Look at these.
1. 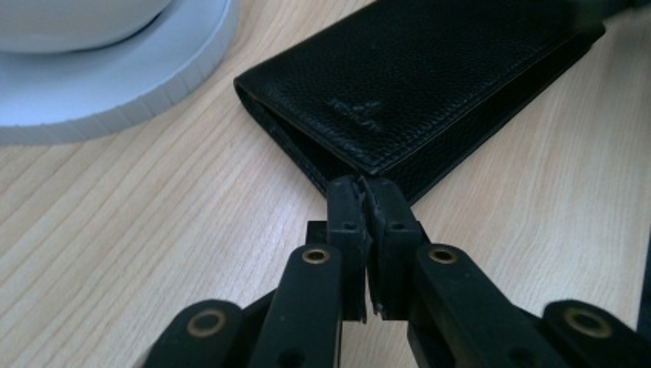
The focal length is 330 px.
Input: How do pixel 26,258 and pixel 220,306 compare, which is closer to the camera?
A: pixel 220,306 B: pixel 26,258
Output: A: pixel 220,306
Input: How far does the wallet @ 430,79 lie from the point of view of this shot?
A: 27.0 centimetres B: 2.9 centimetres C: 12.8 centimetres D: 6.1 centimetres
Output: C: 12.8 centimetres
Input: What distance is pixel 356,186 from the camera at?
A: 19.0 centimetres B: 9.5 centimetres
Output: B: 9.5 centimetres
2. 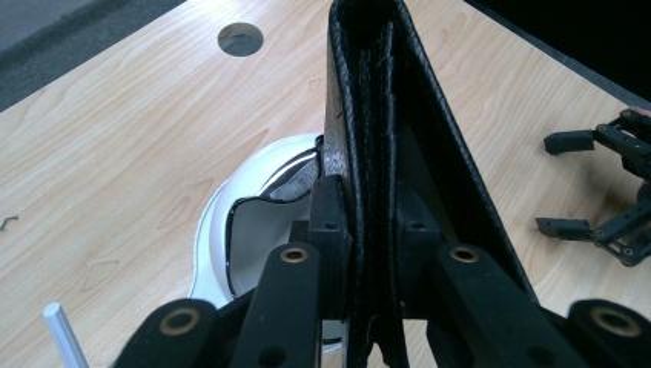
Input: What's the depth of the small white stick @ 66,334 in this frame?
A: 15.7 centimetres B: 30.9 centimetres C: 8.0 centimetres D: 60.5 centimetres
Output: A: 15.7 centimetres
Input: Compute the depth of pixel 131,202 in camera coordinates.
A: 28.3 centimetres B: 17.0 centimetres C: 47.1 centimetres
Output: A: 28.3 centimetres
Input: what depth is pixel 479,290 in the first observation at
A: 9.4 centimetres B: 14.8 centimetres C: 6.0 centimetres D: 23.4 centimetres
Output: C: 6.0 centimetres
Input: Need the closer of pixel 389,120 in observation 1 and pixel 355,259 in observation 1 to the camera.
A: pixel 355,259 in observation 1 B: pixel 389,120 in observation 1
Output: A: pixel 355,259 in observation 1
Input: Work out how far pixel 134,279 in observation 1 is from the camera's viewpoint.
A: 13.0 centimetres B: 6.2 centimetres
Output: A: 13.0 centimetres
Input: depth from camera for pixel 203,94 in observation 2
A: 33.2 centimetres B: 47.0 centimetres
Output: A: 33.2 centimetres
